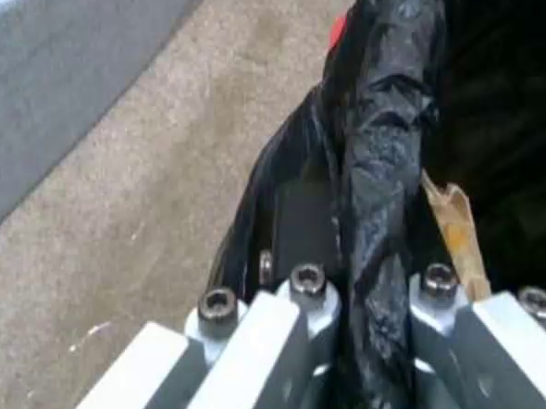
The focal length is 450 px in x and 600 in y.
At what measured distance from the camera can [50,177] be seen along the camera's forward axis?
0.486 metres

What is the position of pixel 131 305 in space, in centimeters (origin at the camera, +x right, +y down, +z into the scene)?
(-13.3, 7.1, 44.1)

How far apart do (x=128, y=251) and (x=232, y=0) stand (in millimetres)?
325

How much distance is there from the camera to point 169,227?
481mm

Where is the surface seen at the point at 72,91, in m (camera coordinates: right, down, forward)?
(-0.198, -0.085, 0.455)

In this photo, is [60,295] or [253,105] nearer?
[60,295]

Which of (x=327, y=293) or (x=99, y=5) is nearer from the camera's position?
(x=327, y=293)

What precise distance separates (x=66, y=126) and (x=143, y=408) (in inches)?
17.67

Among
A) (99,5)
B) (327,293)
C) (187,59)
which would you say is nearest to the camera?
(327,293)

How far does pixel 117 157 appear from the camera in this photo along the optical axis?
1.667 feet

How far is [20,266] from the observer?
44.3 cm

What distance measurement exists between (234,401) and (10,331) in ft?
1.367

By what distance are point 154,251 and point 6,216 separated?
146 mm

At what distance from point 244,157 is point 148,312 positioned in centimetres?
17.2

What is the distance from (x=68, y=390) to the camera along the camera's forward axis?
1.325 ft

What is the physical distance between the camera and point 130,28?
0.495 metres

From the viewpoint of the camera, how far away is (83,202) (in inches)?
18.91

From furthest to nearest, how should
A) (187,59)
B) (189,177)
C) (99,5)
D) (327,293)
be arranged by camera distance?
1. (187,59)
2. (189,177)
3. (99,5)
4. (327,293)

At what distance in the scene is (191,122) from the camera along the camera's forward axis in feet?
1.782

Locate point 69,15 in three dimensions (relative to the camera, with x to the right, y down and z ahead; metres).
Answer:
(-0.179, -0.126, 0.402)

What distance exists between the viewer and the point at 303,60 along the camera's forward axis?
2.015 ft

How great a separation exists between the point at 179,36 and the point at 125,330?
30.5 centimetres

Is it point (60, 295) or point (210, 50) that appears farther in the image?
point (210, 50)
